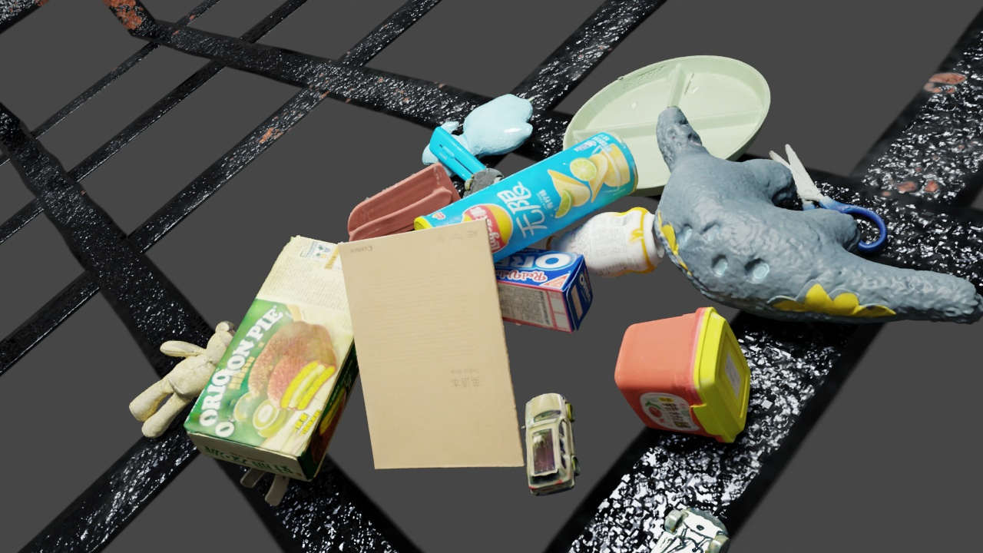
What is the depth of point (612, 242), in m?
0.649
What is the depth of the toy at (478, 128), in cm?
92.0
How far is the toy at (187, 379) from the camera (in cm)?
82.1
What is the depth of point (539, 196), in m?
0.636
